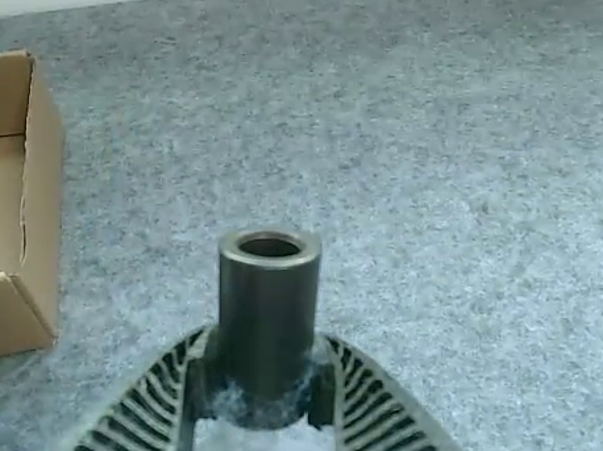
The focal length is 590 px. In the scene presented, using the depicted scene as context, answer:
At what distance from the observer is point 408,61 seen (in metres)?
0.389

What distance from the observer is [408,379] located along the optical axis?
9.65 inches

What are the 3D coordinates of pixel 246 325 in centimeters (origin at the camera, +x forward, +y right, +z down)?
(10.4, -1.0, 1.8)

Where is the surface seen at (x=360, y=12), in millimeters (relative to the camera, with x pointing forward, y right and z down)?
(428, 42, -153)

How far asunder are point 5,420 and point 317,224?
0.162 m

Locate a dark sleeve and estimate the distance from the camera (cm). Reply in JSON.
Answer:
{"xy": [271, 284], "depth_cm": 10.0}

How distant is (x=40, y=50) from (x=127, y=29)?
0.196 ft

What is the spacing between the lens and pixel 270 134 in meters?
0.344

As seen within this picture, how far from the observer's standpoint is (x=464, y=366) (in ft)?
0.817

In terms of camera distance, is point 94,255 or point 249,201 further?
point 249,201

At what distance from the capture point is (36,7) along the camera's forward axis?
0.434 metres

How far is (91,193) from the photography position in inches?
12.45

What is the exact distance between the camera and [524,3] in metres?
0.432

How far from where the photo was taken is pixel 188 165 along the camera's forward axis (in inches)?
12.98

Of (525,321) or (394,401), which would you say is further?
(525,321)

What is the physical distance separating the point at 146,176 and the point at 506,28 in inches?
10.44

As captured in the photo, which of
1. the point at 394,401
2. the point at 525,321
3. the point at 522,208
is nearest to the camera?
the point at 394,401

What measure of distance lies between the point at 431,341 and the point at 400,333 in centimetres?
1.3
